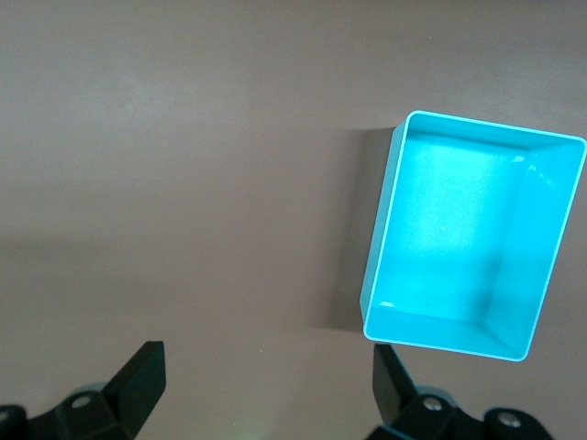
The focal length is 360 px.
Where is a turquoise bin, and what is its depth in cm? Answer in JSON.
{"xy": [380, 229], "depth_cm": 50.4}
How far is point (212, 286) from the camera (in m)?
0.600
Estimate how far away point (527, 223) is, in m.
0.534
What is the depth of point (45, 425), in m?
0.101
